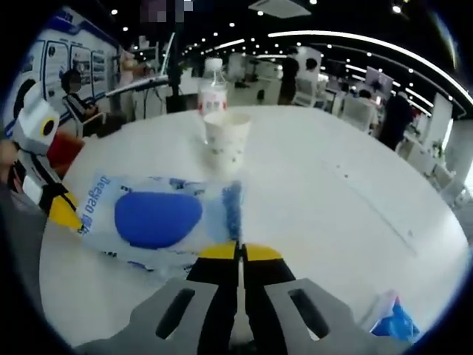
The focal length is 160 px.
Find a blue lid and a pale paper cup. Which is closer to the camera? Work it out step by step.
Blue lid: pixel (151, 220), depth: about 14.5 cm
Pale paper cup: pixel (227, 127), depth: about 20.4 cm
Comparison: 14.5 < 20.4
Answer: blue lid
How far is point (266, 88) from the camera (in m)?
4.44
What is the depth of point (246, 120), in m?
0.24
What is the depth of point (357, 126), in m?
1.71
